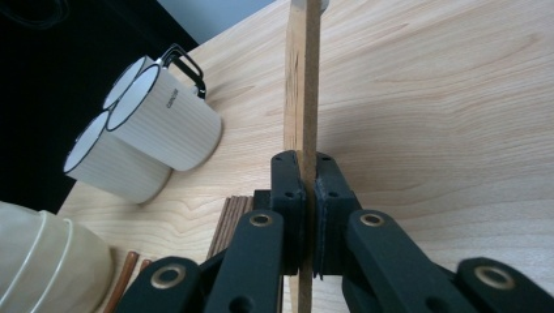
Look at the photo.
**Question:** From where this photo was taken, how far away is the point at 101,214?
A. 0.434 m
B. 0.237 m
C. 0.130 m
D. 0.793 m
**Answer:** A

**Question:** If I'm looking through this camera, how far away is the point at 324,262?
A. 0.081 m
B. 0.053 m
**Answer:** A

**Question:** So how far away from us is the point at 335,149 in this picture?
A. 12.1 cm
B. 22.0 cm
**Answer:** B

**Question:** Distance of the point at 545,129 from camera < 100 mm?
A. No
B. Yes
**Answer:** A

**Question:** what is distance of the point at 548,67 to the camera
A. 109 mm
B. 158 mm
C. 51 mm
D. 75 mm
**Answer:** B

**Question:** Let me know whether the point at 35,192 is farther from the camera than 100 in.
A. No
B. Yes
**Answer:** A

